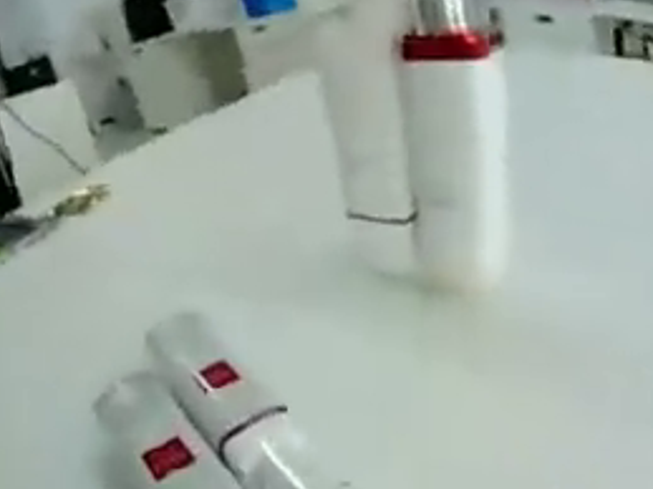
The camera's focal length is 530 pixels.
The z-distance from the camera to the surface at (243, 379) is 18.4 cm.
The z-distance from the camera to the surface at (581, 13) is 200.0 cm.
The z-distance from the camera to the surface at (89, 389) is 24.0 cm.
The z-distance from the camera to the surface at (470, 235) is 24.1 cm.
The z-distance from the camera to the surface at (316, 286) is 30.0 cm.
